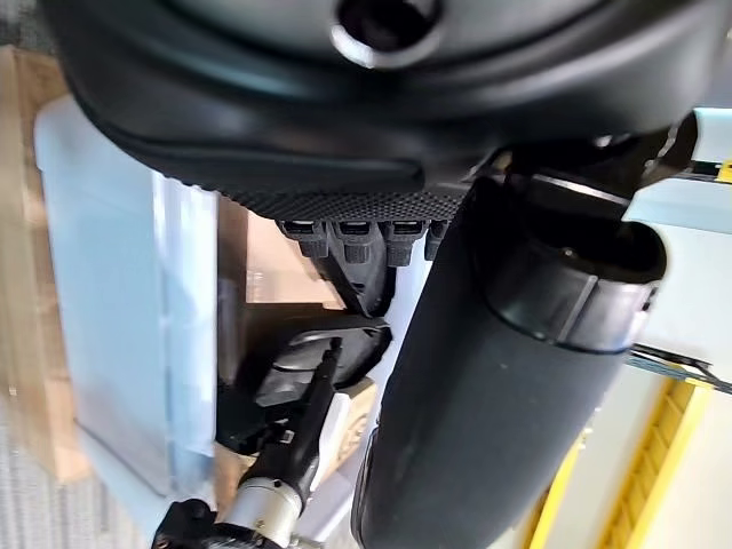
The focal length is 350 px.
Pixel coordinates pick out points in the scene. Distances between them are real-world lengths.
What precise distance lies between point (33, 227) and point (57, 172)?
0.08 m

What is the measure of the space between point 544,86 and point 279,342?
0.36 meters

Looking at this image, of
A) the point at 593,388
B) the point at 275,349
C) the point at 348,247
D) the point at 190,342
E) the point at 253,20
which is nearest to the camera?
the point at 253,20

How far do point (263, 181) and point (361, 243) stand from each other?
0.08m

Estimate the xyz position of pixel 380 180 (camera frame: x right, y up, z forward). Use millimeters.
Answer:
(0, 18, 56)

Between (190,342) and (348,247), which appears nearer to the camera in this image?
(348,247)

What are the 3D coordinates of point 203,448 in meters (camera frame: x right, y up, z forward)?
(-0.139, -0.123, 0.268)

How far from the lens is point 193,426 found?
25.8 centimetres

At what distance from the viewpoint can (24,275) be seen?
36.7cm

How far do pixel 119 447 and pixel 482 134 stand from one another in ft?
1.43

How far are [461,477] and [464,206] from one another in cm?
5.7

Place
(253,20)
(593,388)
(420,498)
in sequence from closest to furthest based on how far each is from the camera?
(253,20) < (593,388) < (420,498)

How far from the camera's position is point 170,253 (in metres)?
0.22

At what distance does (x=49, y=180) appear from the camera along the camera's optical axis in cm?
32.2

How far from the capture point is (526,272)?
0.05 metres

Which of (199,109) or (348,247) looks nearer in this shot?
(199,109)

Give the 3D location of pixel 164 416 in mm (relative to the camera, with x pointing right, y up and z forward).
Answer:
(-168, -97, 266)

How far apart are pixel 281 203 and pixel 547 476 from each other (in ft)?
0.28

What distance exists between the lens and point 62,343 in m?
0.38

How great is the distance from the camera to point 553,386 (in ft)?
0.20

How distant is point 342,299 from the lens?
463mm

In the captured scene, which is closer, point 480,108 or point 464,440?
point 480,108

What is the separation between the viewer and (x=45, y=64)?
30.9 cm
